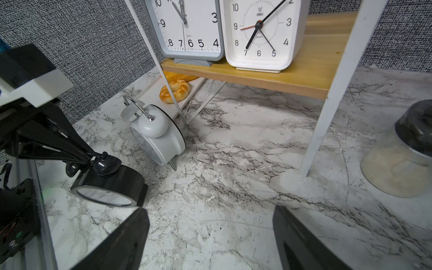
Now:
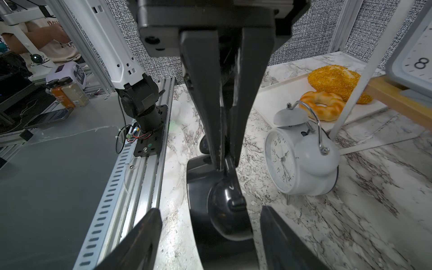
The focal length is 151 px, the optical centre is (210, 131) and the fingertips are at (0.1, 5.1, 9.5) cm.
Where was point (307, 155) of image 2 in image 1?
[145, 127]
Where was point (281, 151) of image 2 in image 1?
[142, 137]
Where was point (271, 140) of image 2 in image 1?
[136, 135]
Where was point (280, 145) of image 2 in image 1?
[139, 134]
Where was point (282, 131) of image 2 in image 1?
[130, 123]
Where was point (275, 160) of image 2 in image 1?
[147, 147]
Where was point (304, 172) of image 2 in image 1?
[154, 139]
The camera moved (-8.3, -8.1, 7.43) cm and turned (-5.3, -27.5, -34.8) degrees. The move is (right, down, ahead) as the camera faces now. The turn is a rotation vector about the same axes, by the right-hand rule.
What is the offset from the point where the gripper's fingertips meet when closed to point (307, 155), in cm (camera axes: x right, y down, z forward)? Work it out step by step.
Match in image 1: (145, 127)
Lens distortion: small
Corrected for the turn = (145, 127) rotated by (5.3, 27.5, 34.8) degrees = (234, 101)
Disparity in x = 234 - 307 = -73 px
Pixels from centre = 234 - 210 = 24 px
Depth = (focal length × move right - pixels from centre × move ahead) / disparity = (151 × (-8.3) - 24 × 7.43) / (-73) = (-1253.3 - 178.32) / (-73) = -1431.62 / (-73) = 19.6 cm
Right of the camera ≈ 12.6 cm
Down from the camera ≈ 2.9 cm
Offset = (right, down, depth) - fingertips = (12.6, 2.9, 19.6) - (0.1, 5.1, 9.5) = (12.5, -2.2, 10.1) cm
Between the fingers? no
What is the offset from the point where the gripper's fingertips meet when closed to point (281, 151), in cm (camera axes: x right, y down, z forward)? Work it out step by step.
Match in image 1: (142, 137)
Lens distortion: small
Corrected for the turn = (142, 137) rotated by (5.3, 27.5, 34.8) degrees = (226, 107)
Disparity in x = 226 - 281 = -55 px
Pixels from centre = 226 - 210 = 16 px
Depth = (focal length × move right - pixels from centre × move ahead) / disparity = (151 × (-8.3) - 16 × 7.43) / (-55) = (-1253.3 - 118.88) / (-55) = -1372.18 / (-55) = 24.9 cm
Right of the camera ≈ 11.6 cm
Down from the camera ≈ 3.1 cm
Offset = (right, down, depth) - fingertips = (11.6, 3.1, 24.9) - (0.1, 5.1, 9.5) = (11.5, -2.0, 15.4) cm
Between the fingers? no
